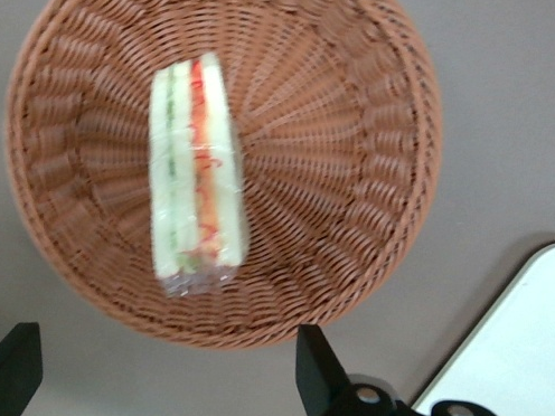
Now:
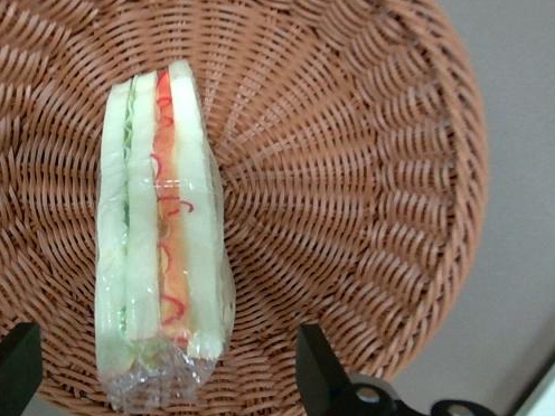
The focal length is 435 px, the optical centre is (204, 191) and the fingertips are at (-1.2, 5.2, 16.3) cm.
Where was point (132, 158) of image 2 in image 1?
[175, 127]
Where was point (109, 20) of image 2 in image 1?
[152, 18]
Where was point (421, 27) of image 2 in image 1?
[392, 31]
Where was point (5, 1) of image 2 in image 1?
[78, 7]
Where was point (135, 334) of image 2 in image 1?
[182, 249]
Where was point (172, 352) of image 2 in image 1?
[207, 260]
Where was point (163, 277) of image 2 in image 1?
[201, 211]
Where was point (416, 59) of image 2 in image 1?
[390, 54]
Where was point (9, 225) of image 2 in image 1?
[72, 180]
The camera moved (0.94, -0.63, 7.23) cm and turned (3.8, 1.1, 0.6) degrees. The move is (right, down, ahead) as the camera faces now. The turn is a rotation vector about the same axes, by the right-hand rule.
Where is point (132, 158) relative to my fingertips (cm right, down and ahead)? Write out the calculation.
Same point in image 1: (175, 127)
Lens distortion: small
Corrected for the turn = (175, 127) rotated by (-3.8, -1.1, -0.6) degrees = (166, 157)
Parallax in x = 166 - 132 = 34 px
Pixels from centre = 166 - 204 = -38 px
Depth = (focal length * move right - pixels from centre * move ahead) / parallax = (435 * 0.94 - (-38) * 7.23) / 34 = (408.9 - (-274.74)) / 34 = 683.64 / 34 = 20.1 cm
Right of the camera = (x - centre x) * depth / focal length = (132 - 204) * 20.1 / 435 = -3.3 cm
Down from the camera = (y - centre y) * depth / focal length = (158 - 191) * 20.1 / 435 = -1.5 cm
Offset = (right, down, depth) - fingertips = (-3.3, -1.5, 20.1) - (-1.2, 5.2, 16.3) = (-2.1, -6.7, 3.8) cm
If I closed now, would that point be between the fingertips? no
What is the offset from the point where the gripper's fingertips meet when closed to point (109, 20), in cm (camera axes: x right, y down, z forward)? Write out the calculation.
Same point in image 1: (152, 18)
Lens distortion: small
Corrected for the turn = (152, 18) rotated by (-3.8, -1.1, -0.6) degrees = (143, 51)
Parallax in x = 143 - 109 = 34 px
Pixels from centre = 143 - 204 = -61 px
Depth = (focal length * move right - pixels from centre * move ahead) / parallax = (435 * 0.94 - (-61) * 7.23) / 34 = (408.9 - (-441.03)) / 34 = 849.93 / 34 = 25.0 cm
Right of the camera = (x - centre x) * depth / focal length = (109 - 204) * 25.0 / 435 = -5.5 cm
Down from the camera = (y - centre y) * depth / focal length = (20 - 191) * 25.0 / 435 = -9.8 cm
Offset = (right, down, depth) - fingertips = (-5.5, -9.8, 25.0) - (-1.2, 5.2, 16.3) = (-4.3, -15.0, 8.7) cm
If I closed now, would that point be between the fingertips? no
